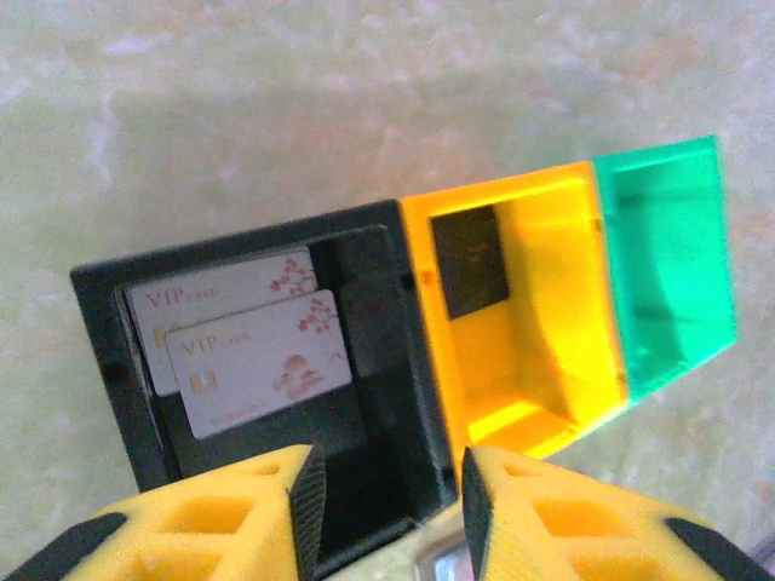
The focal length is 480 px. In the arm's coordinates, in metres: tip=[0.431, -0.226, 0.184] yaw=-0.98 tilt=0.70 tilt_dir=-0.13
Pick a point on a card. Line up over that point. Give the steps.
Card: pixel (251, 363)
Where the gripper would land: (240, 347)
Error right in the image ≈ 0.006 m
Error up in the image ≈ -0.009 m
Image right, in the arm's axes = (cos(yaw), sin(yaw)) = (cos(-0.98), sin(-0.98)) = (0.557, -0.830)
Image up, in the arm's axes = (-sin(yaw), cos(yaw)) = (0.830, 0.557)
Move = error right × image right + error up × image up = 0.006 × (0.557, -0.830) + (-0.009) × (0.830, 0.557) = (-0.004, -0.010) m
New position = tip + move = (0.431, -0.226) + (-0.004, -0.010) = (0.427, -0.236) m
Length of the move = √((-0.004)² + (-0.010)²) = 0.011 m
Lined up before the move (within 0.02 m)? 0.011 < 0.02, so yes
